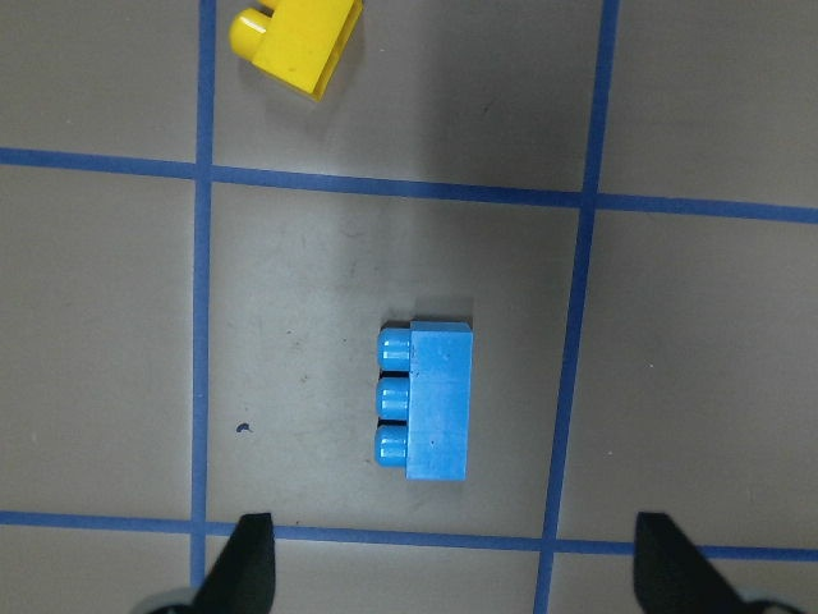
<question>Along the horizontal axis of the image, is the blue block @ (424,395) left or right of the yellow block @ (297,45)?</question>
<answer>right</answer>
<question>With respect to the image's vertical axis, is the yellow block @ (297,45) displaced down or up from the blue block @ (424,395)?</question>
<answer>up</answer>
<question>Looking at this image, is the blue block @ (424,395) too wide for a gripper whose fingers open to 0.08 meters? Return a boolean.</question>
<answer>False</answer>
